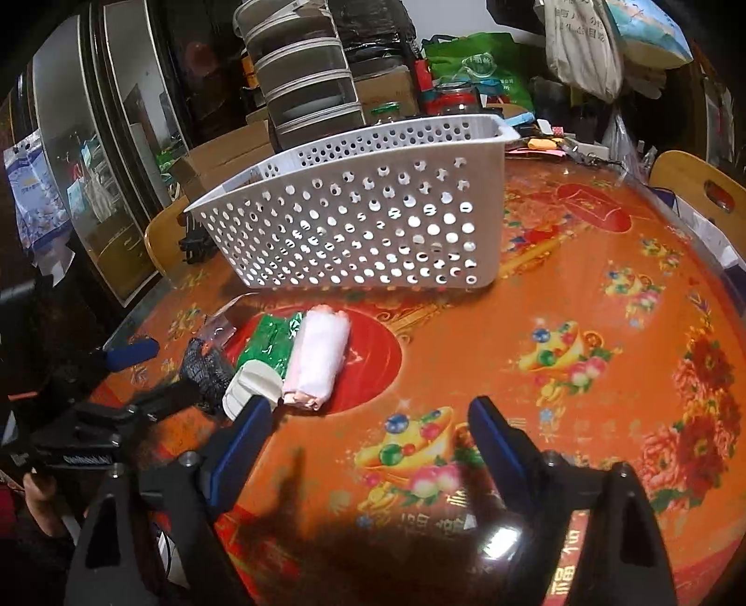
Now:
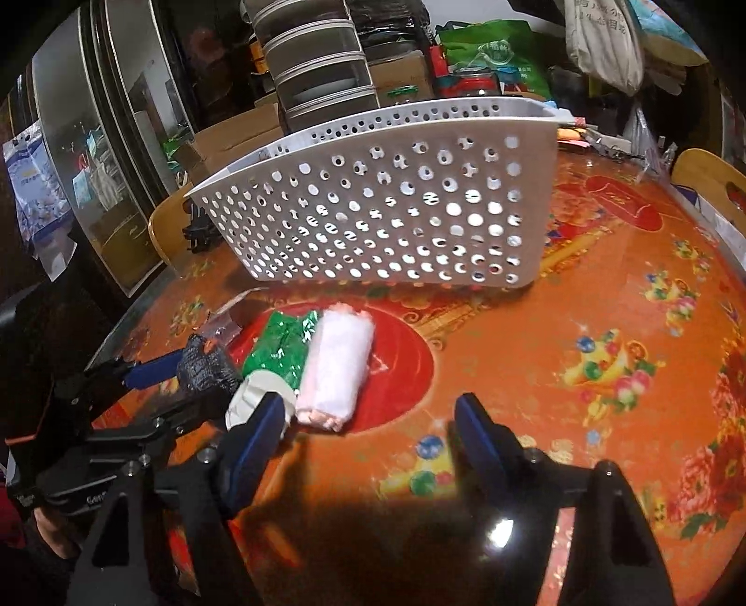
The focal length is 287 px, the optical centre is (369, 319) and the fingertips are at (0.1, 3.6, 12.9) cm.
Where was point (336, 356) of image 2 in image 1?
[317, 349]
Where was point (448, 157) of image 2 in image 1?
[406, 178]
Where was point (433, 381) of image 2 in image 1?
[401, 369]
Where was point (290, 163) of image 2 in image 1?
[278, 185]
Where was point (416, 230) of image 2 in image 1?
[384, 241]
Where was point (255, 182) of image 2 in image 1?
[248, 200]
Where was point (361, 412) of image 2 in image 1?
[338, 396]
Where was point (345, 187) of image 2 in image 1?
[323, 206]
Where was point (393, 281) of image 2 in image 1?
[368, 286]
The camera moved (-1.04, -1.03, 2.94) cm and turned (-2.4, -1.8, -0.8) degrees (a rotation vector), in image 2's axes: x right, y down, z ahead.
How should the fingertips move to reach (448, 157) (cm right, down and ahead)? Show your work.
In image 1: (406, 178)
Lens distortion: too large to triangulate
Depth ≈ 12.1 cm
Right of the camera ≈ 3.9 cm
Down from the camera ≈ -8.0 cm
From the fingertips = (right, down, depth) - fingertips = (3.9, -8.0, 12.1) - (0.1, 3.6, 12.9) = (3.8, -11.6, -0.8) cm
Between the fingers? no
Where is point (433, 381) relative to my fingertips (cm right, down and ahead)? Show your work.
In image 1: (401, 369)
Lens distortion: small
Without the rotation = (401, 369) rotated by (2.4, 1.8, 0.8) degrees = (409, 357)
Shift in x = 409 - 433 = -24 px
Pixels from centre = 409 - 369 = 40 px
Depth = (focal length * move right - pixels from centre * move ahead) / shift = (287 * (-1.04) - 40 * 2.94) / (-24) = (-298.48 - 117.6) / (-24) = -416.08 / (-24) = 17.3 cm
Right of the camera ≈ 4.0 cm
Down from the camera ≈ 3.8 cm
From the fingertips = (right, down, depth) - fingertips = (4.0, 3.8, 17.3) - (0.1, 3.6, 12.9) = (3.9, 0.2, 4.4) cm
Between the fingers? no
